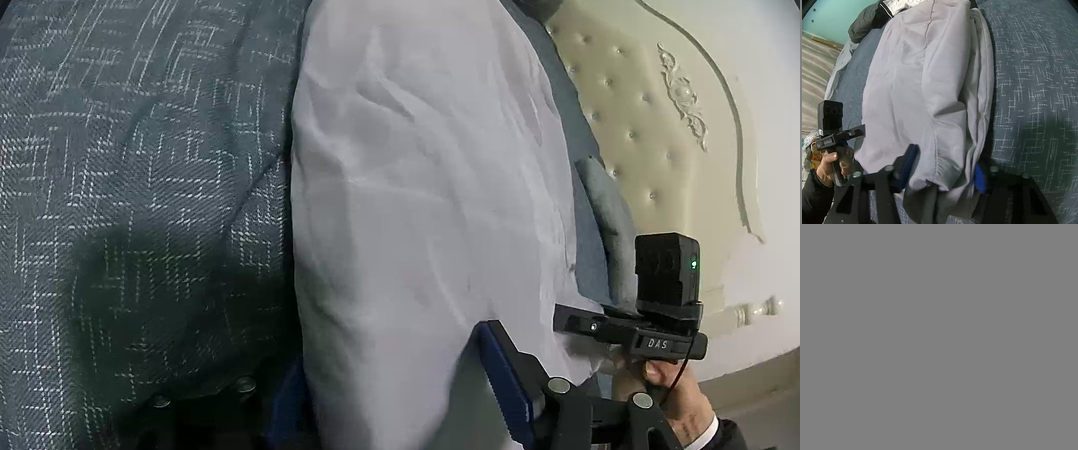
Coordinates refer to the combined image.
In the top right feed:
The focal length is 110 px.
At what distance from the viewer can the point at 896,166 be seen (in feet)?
0.262

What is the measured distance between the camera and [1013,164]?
0.260 ft

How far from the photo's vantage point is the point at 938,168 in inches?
3.04

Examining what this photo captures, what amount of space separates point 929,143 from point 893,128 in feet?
0.202

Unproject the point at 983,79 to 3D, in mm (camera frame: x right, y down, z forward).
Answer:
(43, -33, 103)

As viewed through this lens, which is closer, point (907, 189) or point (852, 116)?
point (907, 189)

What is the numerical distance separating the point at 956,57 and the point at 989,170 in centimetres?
10.1

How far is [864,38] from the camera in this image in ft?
2.478

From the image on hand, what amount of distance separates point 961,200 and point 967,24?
0.180m

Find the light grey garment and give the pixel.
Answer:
(923,83)

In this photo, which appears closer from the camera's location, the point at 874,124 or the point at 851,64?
the point at 874,124

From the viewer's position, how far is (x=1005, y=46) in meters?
0.106

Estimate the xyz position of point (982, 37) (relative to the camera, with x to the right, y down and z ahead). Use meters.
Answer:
(0.053, -0.095, 0.112)

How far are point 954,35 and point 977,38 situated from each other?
3.2cm

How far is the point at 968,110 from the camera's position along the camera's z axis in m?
0.099

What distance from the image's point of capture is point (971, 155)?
89 millimetres

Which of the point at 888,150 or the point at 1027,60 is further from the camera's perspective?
the point at 888,150

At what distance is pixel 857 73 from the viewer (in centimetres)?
43.6

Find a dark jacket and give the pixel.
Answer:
(867, 22)
